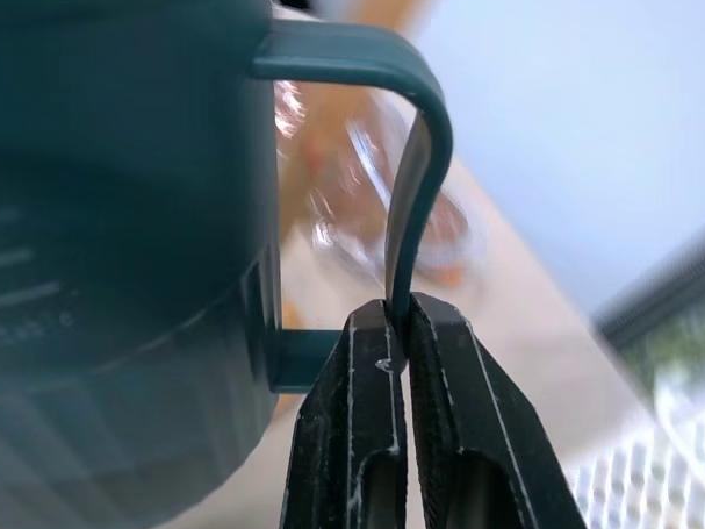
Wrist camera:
How far apart, point to point, are the spot at x=374, y=327 and the spot at x=124, y=385?
(a) 80mm
(b) 21mm
(c) 155mm
(d) 41mm
(d)
How far apart, point to point, are the spot at x=347, y=52 and the spot at x=503, y=428?
(a) 27mm
(b) 55mm
(c) 38mm
(d) 78mm
(b)
How far apart, point to point, are the spot at x=28, y=478 and the spot at x=296, y=64?
(a) 57mm
(b) 85mm
(c) 191mm
(d) 127mm
(b)
